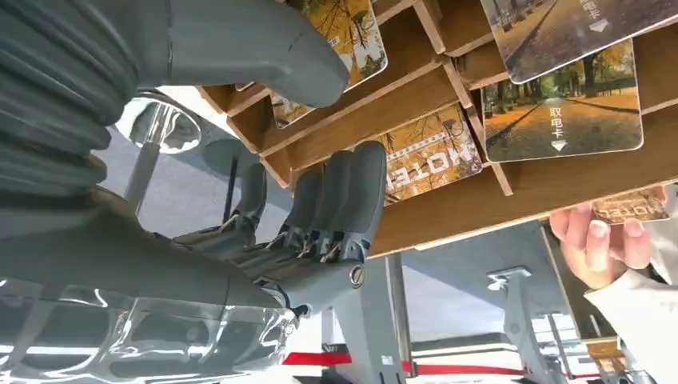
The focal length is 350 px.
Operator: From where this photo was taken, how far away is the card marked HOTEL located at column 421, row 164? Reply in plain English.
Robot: The camera sees the card marked HOTEL located at column 421, row 164 at a depth of 17.6 centimeters.
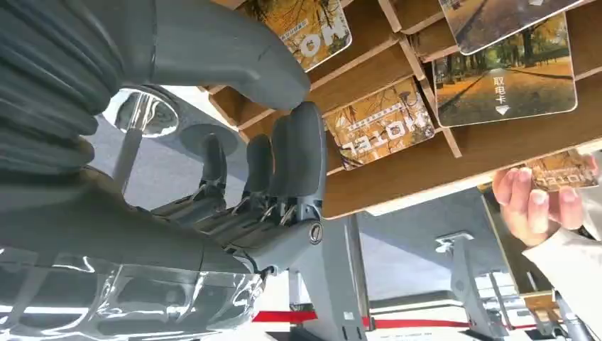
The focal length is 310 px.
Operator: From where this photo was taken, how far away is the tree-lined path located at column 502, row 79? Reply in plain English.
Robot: The camera sees the tree-lined path located at column 502, row 79 at a depth of 14.5 centimeters.
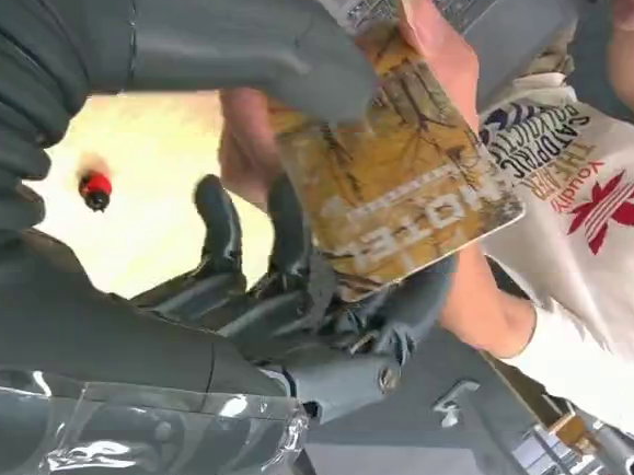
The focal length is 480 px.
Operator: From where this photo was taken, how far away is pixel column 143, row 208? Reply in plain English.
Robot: The camera sees pixel column 143, row 208 at a depth of 45.3 centimeters.
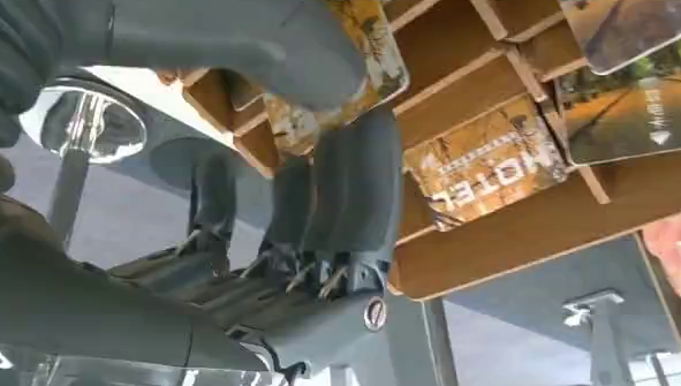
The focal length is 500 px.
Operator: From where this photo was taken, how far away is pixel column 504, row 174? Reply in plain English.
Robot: The camera sees pixel column 504, row 174 at a depth of 19.4 centimeters.
